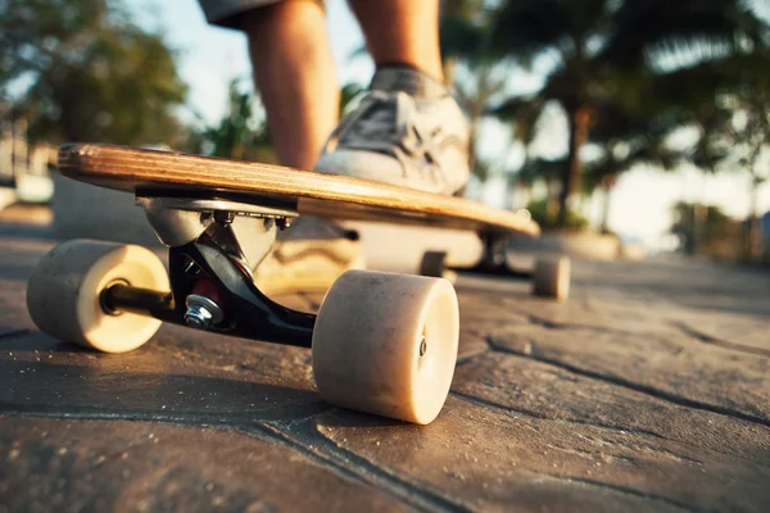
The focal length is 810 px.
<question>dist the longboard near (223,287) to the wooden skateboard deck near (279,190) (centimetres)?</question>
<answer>Between the longboard near (223,287) and the wooden skateboard deck near (279,190), the distance is 10.3 cm.</answer>
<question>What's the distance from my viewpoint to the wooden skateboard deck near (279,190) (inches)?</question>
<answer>The camera sees the wooden skateboard deck near (279,190) at a depth of 26.5 in.</answer>
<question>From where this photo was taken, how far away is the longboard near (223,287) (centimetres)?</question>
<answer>The longboard near (223,287) appears at a camera distance of 70.5 cm.</answer>
